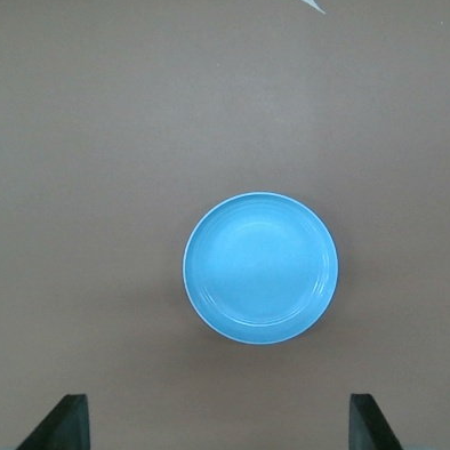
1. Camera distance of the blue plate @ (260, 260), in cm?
58.4 cm.
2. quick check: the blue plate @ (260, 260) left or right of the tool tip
Right.
